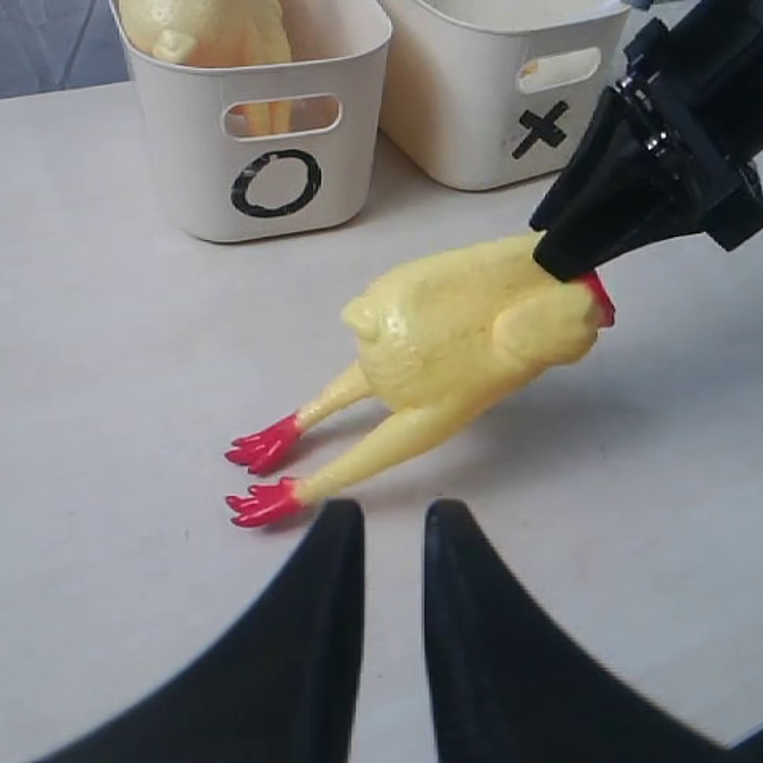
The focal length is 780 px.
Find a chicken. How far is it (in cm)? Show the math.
Position in the image: (457, 326)
Endpoints: (354, 299), (441, 442)
Size in the image = √((441 - 354)² + (442 - 299)²) = 167 px
Actual size ≈ 8.1 cm
Distance = focal length · actual size / size in the image = 780 · 8.1 / 167 = 37.8 cm
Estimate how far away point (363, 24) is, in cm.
59.4
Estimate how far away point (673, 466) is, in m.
0.48
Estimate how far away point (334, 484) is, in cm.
39.5
